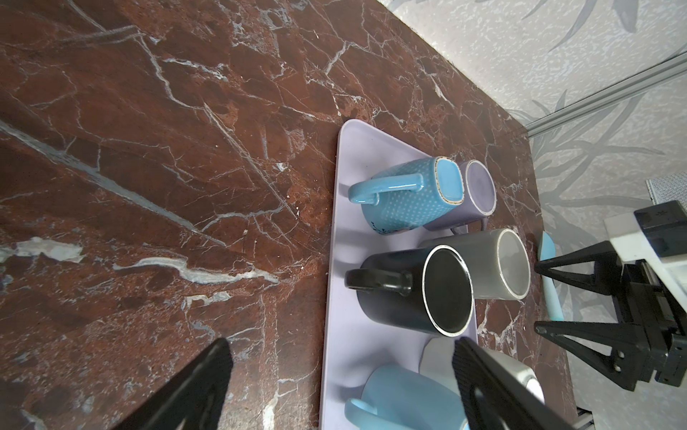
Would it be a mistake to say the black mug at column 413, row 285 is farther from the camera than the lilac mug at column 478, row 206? yes
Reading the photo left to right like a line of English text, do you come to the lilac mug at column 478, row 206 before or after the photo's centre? after
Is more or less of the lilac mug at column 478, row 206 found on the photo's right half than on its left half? more
